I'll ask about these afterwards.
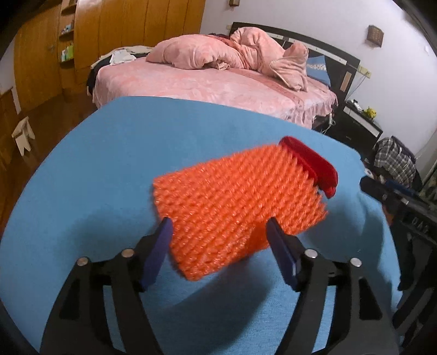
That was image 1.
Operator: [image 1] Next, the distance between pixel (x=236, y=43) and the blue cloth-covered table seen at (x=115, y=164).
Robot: about 1.17 metres
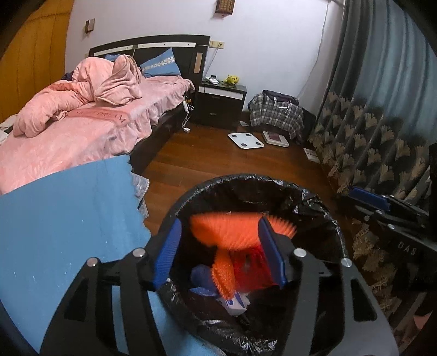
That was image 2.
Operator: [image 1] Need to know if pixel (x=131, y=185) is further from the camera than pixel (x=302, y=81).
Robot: no
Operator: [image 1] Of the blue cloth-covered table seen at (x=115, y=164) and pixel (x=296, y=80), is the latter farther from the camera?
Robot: yes
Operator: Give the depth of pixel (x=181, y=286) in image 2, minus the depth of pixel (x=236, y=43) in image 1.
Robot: -0.67 metres
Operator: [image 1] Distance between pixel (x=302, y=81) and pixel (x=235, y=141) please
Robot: about 0.92 metres
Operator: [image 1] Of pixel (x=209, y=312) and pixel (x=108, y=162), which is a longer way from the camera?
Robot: pixel (x=108, y=162)
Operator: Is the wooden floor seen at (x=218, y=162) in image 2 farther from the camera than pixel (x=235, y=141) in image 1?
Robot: yes
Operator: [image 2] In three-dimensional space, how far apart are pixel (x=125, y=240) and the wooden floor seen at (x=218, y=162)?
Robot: about 1.13 metres
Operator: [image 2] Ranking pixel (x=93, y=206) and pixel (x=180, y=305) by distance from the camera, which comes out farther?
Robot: pixel (x=93, y=206)
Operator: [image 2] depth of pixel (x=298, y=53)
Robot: about 1.40 metres
